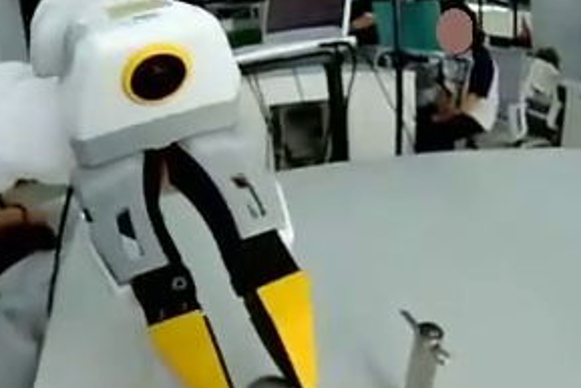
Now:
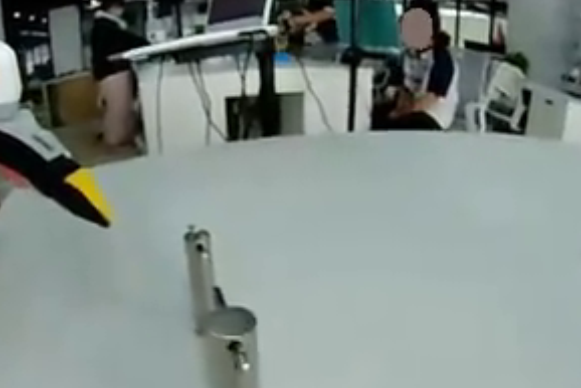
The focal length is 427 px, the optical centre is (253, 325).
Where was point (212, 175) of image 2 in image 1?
[323, 210]
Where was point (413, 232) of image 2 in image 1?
[556, 285]
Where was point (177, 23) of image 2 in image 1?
hidden
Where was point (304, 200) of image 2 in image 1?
[439, 245]
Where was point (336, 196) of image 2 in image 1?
[468, 239]
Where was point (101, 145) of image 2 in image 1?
hidden
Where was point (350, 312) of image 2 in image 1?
out of view
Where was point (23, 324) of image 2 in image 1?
out of view
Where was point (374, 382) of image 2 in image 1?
out of view
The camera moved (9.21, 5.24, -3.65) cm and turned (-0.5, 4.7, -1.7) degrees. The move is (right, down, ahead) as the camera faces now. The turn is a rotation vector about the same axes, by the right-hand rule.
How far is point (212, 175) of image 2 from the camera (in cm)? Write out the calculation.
In image 1: (323, 210)
Lens distortion: too large to triangulate
Depth by eye ≈ 48.6 cm
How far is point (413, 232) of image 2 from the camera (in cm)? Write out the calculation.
In image 1: (556, 285)
Lens distortion: too large to triangulate
Depth by eye ≈ 34.9 cm
